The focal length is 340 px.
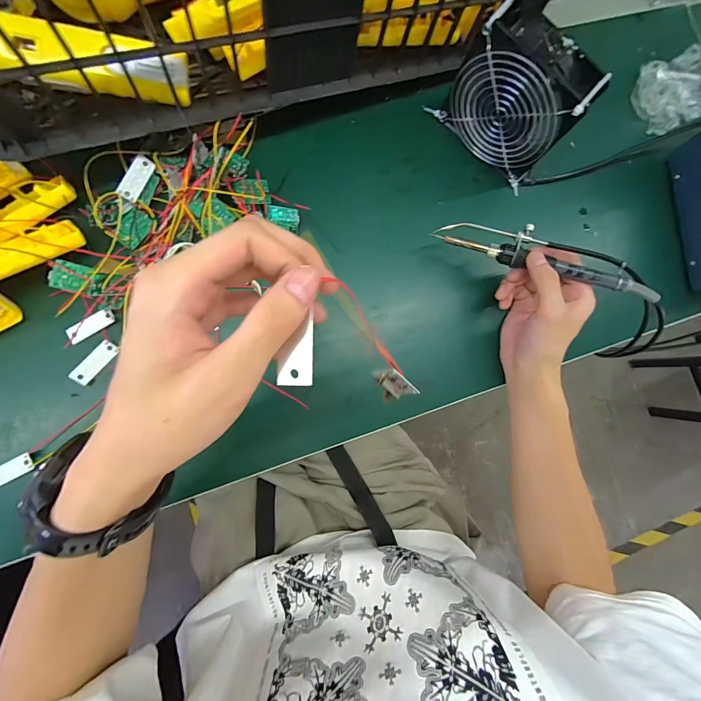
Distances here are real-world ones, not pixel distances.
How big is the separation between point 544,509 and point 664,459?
1265mm

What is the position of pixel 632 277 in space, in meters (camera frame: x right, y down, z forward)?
(0.263, -0.068, 0.305)

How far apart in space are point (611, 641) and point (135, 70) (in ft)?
1.96

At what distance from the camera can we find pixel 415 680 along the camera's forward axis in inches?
10.72

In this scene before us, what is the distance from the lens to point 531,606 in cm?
32.4

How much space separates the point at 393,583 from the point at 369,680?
7.0 centimetres

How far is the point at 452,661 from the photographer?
0.27 meters

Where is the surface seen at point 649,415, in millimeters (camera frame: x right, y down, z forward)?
(1055, 228, 1165)

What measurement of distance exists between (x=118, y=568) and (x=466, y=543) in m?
0.41

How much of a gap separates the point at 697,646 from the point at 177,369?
436 millimetres

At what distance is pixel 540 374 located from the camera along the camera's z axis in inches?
12.69

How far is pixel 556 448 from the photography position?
0.34 meters

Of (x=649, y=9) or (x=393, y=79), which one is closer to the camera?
(x=393, y=79)

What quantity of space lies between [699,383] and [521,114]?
3.808ft

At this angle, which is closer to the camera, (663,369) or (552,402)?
(552,402)

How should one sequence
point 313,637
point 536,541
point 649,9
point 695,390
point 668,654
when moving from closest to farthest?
point 668,654 → point 313,637 → point 536,541 → point 649,9 → point 695,390

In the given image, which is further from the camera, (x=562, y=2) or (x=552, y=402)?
(x=562, y=2)

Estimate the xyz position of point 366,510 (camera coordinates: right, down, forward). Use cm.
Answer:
(2.1, 19.8, 42.9)

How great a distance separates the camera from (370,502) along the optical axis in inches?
17.14

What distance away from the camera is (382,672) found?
0.928 feet

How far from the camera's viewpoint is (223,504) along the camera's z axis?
458mm

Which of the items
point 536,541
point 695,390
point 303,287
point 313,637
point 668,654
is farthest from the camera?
point 695,390

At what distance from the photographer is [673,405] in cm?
109.6
